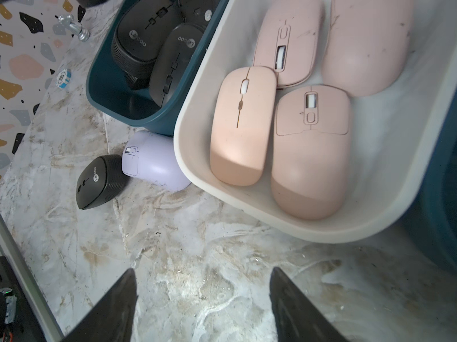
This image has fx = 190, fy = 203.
Prompt: left or right to line up w/ the white bin at x=319, y=234?
Response: Right

Prompt: For the gripper to line up with the white bin at x=319, y=234, what vertical move in the gripper frame is needed?
Response: Up 0.4 inches

Prompt: depth of the white bin at x=319, y=234
Response: 4.3 inches

